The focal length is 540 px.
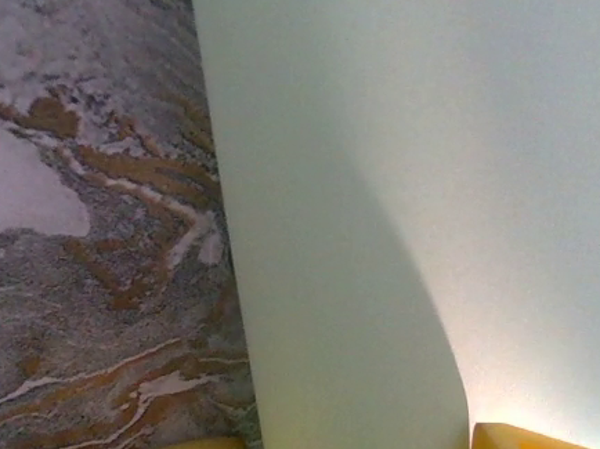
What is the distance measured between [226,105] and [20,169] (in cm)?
2.6

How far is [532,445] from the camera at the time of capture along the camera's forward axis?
0.250 ft

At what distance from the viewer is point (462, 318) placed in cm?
9.0

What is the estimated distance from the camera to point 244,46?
0.072 meters

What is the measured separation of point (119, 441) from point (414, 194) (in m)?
0.058

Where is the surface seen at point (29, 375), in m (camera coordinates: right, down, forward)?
(-0.036, 0.020, 0.074)

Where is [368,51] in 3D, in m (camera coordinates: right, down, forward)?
(0.010, -0.024, 0.075)

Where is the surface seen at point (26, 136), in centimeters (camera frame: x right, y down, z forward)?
(-3.3, -1.1, 6.8)

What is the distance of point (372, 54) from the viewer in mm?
76

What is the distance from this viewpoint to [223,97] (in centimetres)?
7.3

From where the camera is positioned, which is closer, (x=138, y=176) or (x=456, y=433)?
(x=138, y=176)

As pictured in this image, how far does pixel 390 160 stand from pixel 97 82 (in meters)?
0.040

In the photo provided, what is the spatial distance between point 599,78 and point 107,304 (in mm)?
90

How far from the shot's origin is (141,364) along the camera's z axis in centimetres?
8.0

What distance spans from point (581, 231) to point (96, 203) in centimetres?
8.6

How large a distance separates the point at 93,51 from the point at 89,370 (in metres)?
0.043

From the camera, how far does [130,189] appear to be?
0.241 feet

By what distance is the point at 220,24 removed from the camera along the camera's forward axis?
7.1 cm

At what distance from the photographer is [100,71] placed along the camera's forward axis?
69mm
